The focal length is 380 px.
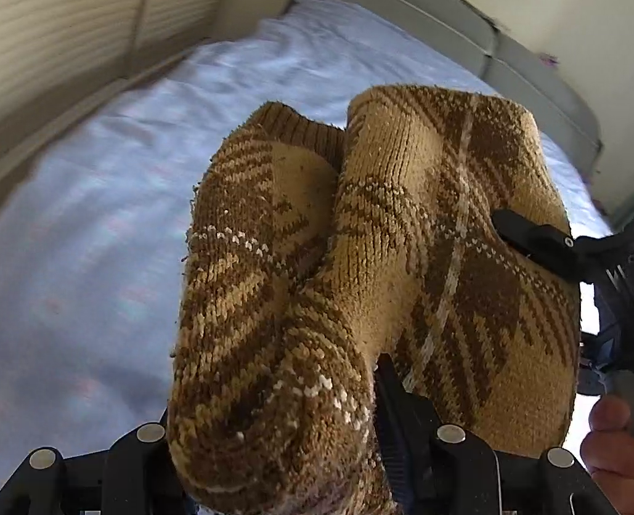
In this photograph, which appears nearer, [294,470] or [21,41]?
[294,470]

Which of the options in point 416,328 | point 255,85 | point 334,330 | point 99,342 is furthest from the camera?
point 255,85

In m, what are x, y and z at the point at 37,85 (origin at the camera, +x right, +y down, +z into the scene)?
(-0.760, -0.482, 0.754)

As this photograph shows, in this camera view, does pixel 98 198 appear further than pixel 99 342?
Yes

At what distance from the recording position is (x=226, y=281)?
0.090m

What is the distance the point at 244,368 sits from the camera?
80 mm

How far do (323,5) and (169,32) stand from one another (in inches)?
26.82

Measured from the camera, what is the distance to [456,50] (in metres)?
1.539

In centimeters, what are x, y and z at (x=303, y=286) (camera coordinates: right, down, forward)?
(-0.4, 0.8, 10.0)

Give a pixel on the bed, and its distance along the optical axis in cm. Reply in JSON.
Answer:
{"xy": [58, 248], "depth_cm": 23.7}

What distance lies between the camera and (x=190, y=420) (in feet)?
0.228

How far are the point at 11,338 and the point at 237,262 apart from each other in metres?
0.208

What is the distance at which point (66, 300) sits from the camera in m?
0.220

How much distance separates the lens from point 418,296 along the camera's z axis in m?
0.116

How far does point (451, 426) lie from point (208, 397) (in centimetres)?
5.5

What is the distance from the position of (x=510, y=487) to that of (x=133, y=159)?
373mm

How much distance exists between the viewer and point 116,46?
3.433 ft

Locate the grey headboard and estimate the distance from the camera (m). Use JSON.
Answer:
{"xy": [428, 14], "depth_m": 1.479}

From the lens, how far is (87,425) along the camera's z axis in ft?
0.592
